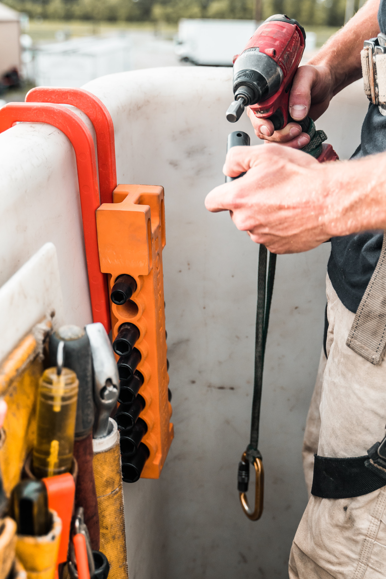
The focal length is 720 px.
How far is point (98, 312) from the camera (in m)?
0.954
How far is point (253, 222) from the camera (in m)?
0.842
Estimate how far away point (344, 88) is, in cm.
112.0
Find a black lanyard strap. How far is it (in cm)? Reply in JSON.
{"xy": [258, 384], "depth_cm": 113.0}
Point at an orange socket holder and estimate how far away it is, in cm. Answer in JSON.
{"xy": [145, 305], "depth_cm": 95.4}
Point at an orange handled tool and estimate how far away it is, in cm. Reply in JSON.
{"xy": [62, 506], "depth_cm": 67.2}
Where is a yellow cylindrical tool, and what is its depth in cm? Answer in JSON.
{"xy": [55, 423], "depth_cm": 66.6}
